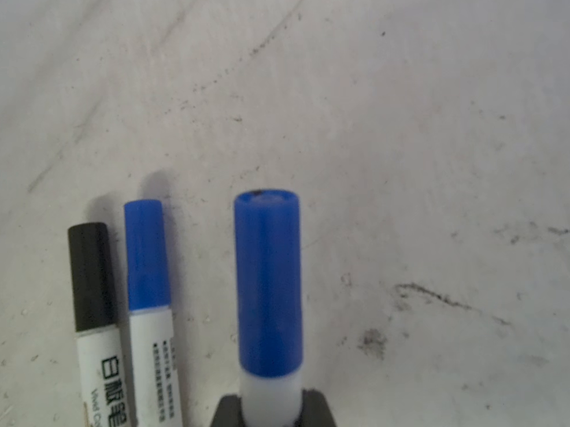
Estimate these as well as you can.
In the photo, does the black cap at column 88, row 237 lie right or left of the blue cap at column 265, row 210? Format: JSON
Answer: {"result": "left"}
Would a robot that picked up the blue cap at column 265, row 210 and carried it to the black cap at column 88, row 237 need to move it farther from the camera or closer to the camera? Format: JSON
Answer: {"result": "farther"}
